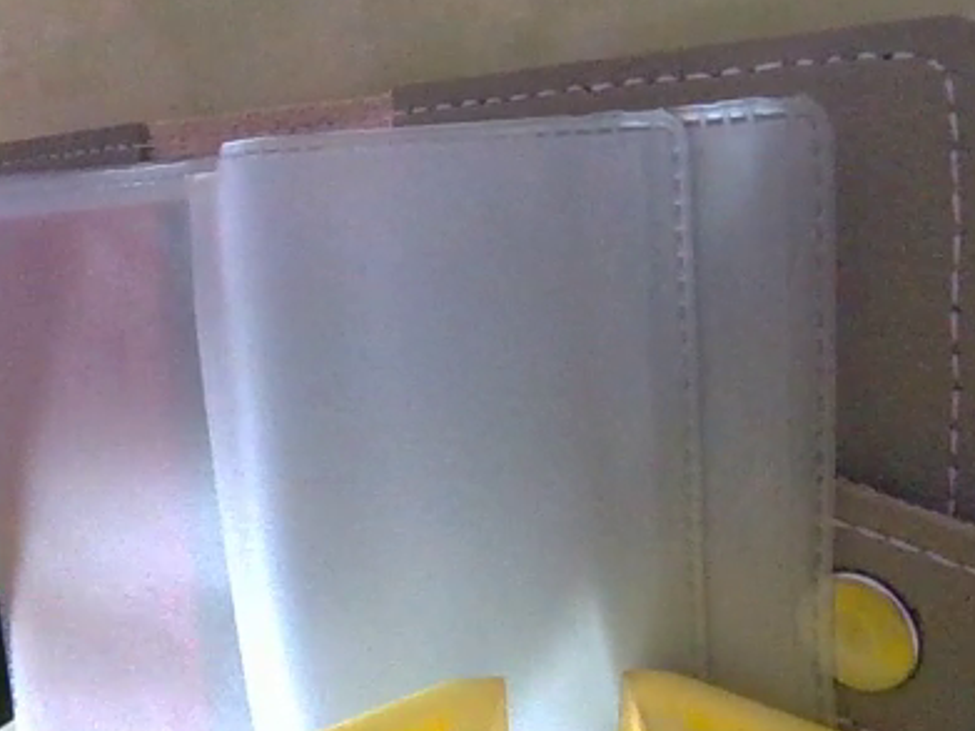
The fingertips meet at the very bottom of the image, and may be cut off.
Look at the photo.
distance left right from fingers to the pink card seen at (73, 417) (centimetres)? left: 6.8
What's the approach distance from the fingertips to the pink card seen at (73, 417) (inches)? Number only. 1.9
